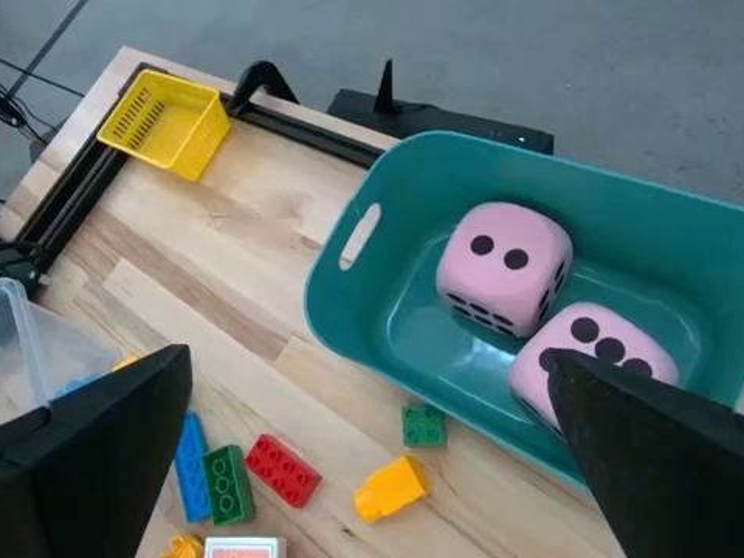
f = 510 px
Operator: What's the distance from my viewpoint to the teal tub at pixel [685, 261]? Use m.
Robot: 0.345 m from the camera.
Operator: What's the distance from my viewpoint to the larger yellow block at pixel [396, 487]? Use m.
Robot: 0.387 m from the camera.
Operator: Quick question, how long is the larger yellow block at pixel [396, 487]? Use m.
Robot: It comes to about 0.058 m.
